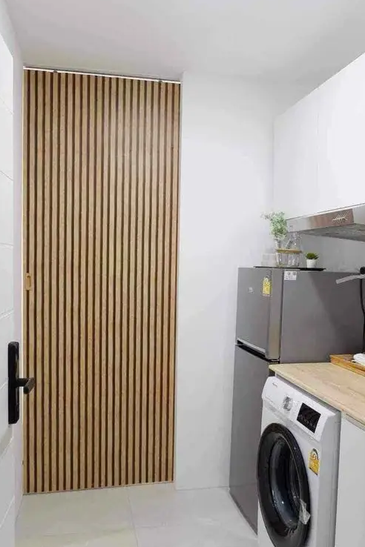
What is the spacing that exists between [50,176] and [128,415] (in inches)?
62.3

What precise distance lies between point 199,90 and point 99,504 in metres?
2.61

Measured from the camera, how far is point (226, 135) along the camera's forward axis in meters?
3.20

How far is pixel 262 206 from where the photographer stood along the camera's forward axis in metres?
3.25

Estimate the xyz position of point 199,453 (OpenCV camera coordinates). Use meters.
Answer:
(0.11, 1.17, 3.20)

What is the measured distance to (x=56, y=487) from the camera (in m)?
3.13

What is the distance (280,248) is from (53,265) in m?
1.38

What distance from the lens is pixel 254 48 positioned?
277cm

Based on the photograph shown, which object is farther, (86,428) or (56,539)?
(86,428)

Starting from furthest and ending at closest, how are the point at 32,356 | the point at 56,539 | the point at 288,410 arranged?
the point at 32,356, the point at 56,539, the point at 288,410

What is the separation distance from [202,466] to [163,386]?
1.89ft

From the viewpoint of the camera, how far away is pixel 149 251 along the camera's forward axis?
3.21 metres

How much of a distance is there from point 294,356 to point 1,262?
1.71m

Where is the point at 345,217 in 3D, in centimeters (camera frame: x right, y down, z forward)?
(72, -25, 220)

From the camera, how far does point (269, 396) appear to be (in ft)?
7.84

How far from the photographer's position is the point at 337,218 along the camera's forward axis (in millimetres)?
2280

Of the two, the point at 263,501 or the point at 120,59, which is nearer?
the point at 263,501

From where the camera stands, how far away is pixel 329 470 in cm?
186

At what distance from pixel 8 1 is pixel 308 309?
2070 mm

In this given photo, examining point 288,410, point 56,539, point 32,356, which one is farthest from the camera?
point 32,356

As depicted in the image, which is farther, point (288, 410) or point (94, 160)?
point (94, 160)

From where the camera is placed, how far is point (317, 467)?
1.90 m

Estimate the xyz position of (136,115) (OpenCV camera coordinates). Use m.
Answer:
(-0.28, -0.99, 3.18)
